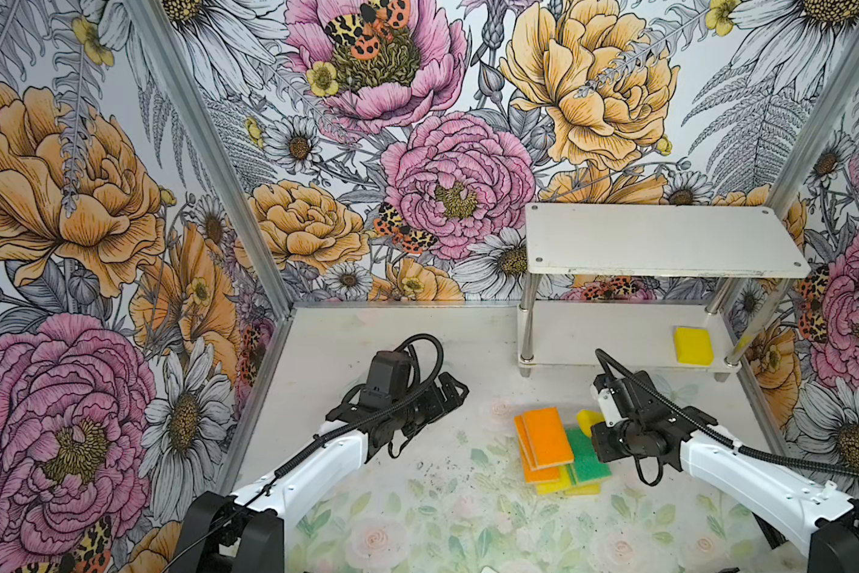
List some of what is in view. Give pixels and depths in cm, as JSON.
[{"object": "white two-tier shelf", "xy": [559, 333], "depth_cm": 108.2}]
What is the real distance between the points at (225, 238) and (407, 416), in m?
0.632
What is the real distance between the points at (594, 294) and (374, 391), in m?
0.790
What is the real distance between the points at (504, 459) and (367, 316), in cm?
56.0
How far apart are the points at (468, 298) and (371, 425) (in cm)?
71.7
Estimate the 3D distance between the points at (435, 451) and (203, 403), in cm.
47.5
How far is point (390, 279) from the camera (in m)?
1.232
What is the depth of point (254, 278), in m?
1.144
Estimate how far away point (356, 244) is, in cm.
114.6
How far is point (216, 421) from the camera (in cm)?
97.1
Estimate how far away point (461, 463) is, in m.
0.949
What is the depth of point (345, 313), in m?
1.245
